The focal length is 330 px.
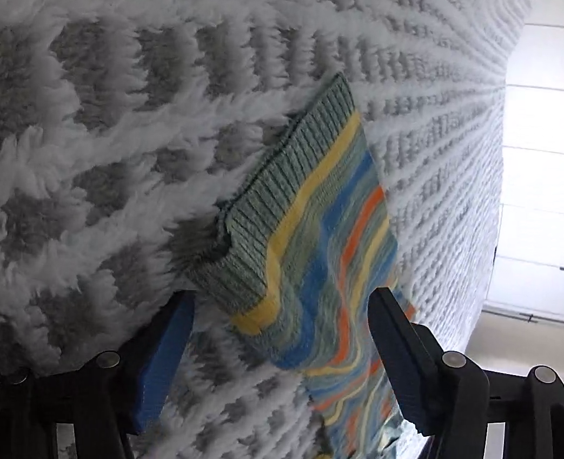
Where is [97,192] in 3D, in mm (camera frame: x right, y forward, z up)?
(-43, 69, 8)

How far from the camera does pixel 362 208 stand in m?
0.163

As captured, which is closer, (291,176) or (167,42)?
(167,42)

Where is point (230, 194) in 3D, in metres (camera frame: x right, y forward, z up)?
(-0.015, 0.098, 0.010)

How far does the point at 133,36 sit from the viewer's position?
0.064 m

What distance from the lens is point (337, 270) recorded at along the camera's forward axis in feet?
0.491

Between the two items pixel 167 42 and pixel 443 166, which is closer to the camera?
pixel 167 42

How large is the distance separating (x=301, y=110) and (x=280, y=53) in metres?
0.023

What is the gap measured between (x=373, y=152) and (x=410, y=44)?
89 mm

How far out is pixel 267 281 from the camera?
0.111 meters

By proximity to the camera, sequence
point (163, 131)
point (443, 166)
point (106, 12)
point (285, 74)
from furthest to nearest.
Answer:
1. point (443, 166)
2. point (285, 74)
3. point (163, 131)
4. point (106, 12)

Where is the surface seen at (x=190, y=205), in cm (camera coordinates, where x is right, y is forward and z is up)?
(-2.5, 8.8, 0.6)

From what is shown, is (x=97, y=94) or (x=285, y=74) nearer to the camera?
(x=97, y=94)

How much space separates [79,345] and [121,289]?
0.066 feet

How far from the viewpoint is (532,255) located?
1.452 meters

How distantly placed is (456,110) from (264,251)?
1.009 feet

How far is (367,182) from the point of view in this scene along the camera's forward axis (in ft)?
0.536

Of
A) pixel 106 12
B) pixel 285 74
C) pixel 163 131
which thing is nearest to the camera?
pixel 106 12

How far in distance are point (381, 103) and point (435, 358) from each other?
0.465 feet

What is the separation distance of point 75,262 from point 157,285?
0.025m

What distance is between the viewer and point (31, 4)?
4.1cm

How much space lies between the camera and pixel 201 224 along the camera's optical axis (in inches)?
3.62

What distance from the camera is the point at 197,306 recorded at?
0.322ft
